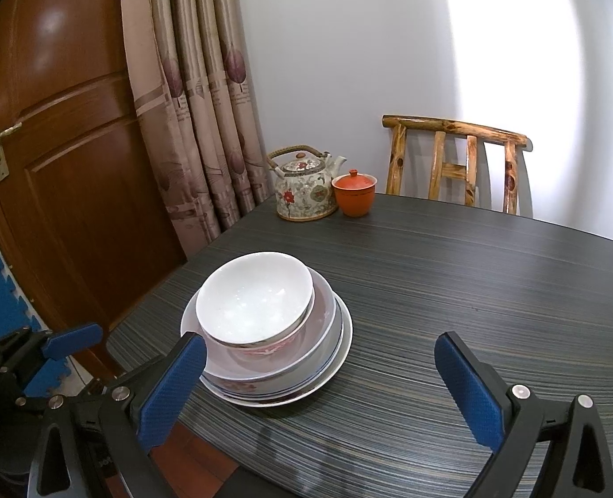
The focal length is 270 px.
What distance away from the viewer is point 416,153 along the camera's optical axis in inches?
27.78

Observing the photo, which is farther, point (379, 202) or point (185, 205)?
point (185, 205)

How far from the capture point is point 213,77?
29.52 inches

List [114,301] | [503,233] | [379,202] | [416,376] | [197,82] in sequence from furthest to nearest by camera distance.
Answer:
[114,301] > [197,82] > [379,202] > [503,233] > [416,376]

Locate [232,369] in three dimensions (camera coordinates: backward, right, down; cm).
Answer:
(-21.0, -6.4, 10.2)

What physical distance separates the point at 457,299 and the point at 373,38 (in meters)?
0.713

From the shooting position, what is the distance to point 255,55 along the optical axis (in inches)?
31.13

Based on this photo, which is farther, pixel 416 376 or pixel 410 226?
pixel 410 226

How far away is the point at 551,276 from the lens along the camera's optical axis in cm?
30.7

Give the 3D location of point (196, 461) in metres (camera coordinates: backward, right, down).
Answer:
(-0.601, -0.352, 0.655)

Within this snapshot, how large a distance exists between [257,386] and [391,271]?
26.1 centimetres

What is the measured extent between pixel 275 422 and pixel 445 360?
202 mm

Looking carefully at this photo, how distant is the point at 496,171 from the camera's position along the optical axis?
607 millimetres

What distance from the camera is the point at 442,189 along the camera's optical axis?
69.1cm

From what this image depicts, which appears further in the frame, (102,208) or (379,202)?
(102,208)

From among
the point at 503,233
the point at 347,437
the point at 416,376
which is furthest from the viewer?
the point at 503,233

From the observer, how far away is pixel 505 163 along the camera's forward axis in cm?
52.8

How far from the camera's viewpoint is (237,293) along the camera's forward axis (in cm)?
26.7

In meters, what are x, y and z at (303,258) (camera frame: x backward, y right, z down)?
(-0.443, -0.004, 0.016)

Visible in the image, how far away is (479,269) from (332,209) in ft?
1.029

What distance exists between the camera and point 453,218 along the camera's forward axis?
494 mm

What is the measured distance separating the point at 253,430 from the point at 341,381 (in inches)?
4.10

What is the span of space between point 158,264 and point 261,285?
852mm
